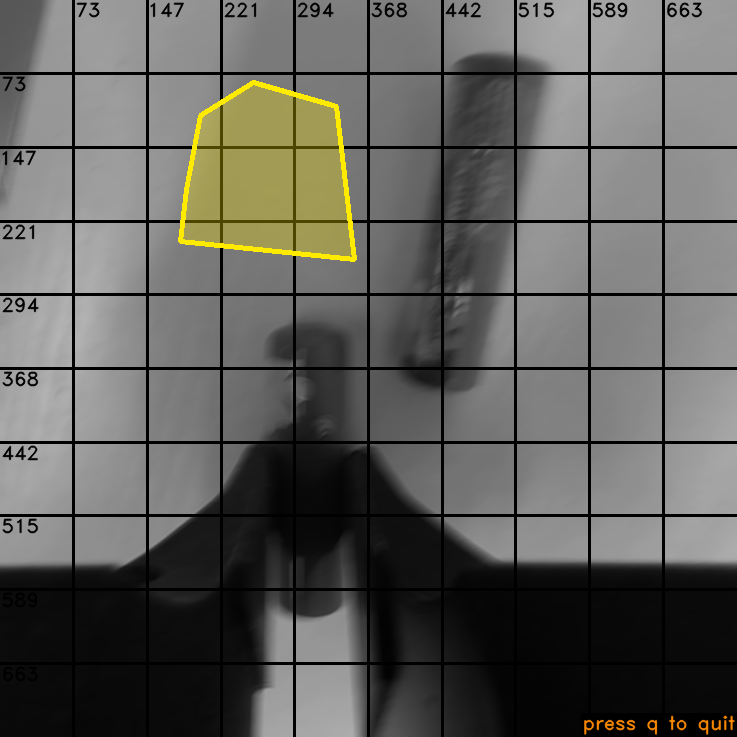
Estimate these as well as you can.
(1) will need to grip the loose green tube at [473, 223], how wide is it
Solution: Probably around 1.9 cm.
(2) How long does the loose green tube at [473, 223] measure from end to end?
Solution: Best guess, 6.9 cm.
